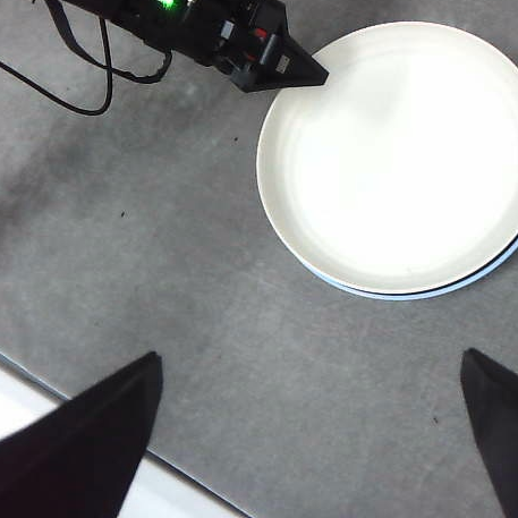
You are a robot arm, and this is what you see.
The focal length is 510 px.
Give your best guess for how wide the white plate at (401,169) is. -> Approximately 0.207 m
